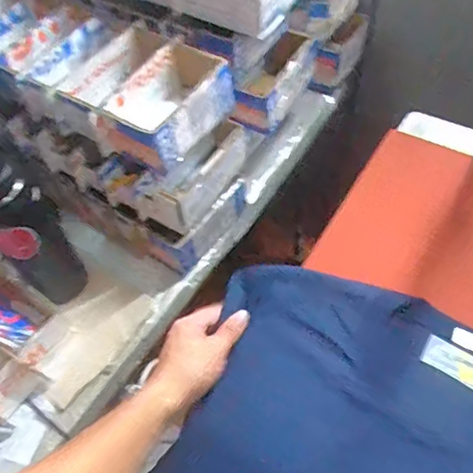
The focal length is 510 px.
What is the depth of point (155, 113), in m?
0.611
